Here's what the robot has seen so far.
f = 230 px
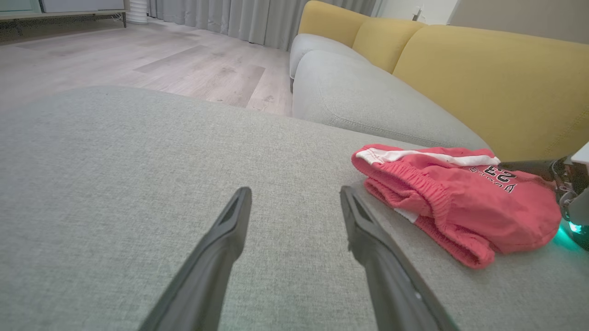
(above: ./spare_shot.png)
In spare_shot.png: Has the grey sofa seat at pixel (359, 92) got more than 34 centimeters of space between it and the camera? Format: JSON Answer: {"answer": true}
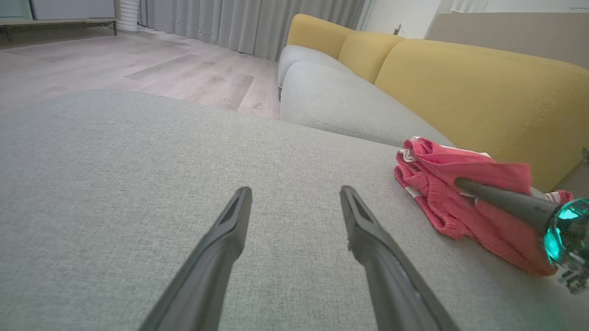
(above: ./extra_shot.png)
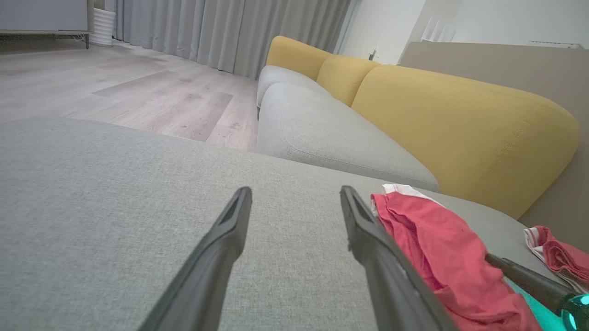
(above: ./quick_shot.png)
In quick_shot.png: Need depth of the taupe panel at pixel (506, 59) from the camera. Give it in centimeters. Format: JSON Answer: {"answer_cm": 94.1}
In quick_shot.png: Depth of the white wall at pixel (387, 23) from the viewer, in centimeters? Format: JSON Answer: {"answer_cm": 198.4}
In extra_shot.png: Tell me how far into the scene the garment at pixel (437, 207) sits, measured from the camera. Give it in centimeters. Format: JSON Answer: {"answer_cm": 24.9}
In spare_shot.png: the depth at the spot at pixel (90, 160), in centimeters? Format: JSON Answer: {"answer_cm": 18.0}
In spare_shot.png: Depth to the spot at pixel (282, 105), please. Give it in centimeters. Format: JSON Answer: {"answer_cm": 143.5}
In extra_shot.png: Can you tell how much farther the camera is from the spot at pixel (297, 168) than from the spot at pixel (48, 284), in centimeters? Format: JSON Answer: {"answer_cm": 15.2}
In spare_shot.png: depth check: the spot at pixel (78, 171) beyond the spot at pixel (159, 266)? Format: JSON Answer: {"answer": true}
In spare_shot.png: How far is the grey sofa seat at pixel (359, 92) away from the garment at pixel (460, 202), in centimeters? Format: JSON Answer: {"answer_cm": 57.1}
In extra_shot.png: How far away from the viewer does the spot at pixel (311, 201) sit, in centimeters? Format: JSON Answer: {"answer_cm": 22.6}
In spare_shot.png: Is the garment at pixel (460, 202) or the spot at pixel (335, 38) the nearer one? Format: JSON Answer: {"answer": "garment at pixel (460, 202)"}
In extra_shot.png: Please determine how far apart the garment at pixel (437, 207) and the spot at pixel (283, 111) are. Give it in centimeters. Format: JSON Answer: {"answer_cm": 85.4}
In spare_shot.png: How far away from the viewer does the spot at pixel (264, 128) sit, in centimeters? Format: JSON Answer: {"answer_cm": 29.6}
